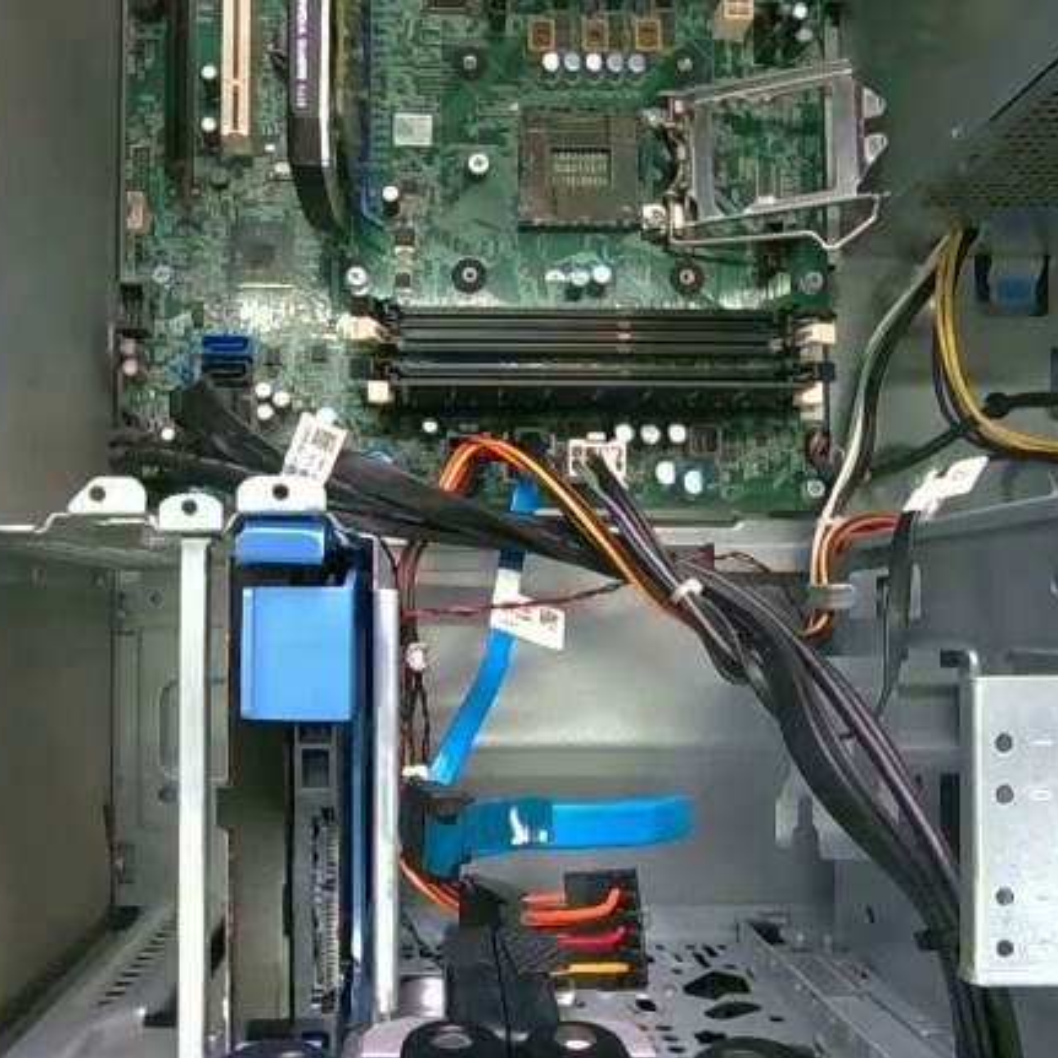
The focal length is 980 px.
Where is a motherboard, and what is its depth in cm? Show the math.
Pixel: (403, 219)
Edges: (124, 243), (828, 259)
Size in pixels = sqrt((828 - 124)^2 + (259 - 243)^2) = 704 px
Actual size ≈ 24.5 cm
Distance = focal length * actual size / size in pixels = 980 * 24.5 / 704 = 34.1 cm
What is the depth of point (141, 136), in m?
0.338
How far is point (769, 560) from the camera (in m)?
0.342
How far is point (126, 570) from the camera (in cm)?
33.9
